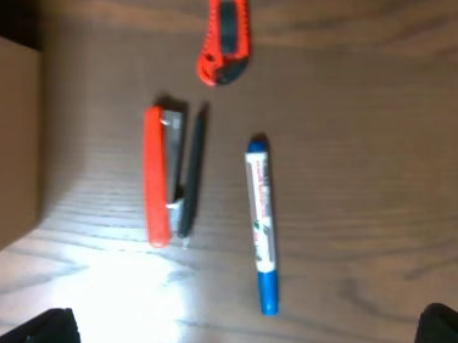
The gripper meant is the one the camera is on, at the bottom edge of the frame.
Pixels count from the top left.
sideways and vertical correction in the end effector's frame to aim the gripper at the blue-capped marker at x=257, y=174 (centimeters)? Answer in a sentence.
Shift 0.8cm right and 3.9cm down.
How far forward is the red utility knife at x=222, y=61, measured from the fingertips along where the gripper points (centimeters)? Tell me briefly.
22.4cm forward.
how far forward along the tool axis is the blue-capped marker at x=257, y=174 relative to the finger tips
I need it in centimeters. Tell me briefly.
20.2cm forward.
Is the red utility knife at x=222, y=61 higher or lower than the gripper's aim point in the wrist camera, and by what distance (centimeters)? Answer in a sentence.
I'd say 4.0cm up.
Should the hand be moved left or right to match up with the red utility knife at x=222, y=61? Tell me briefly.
Left, as far as I can tell.
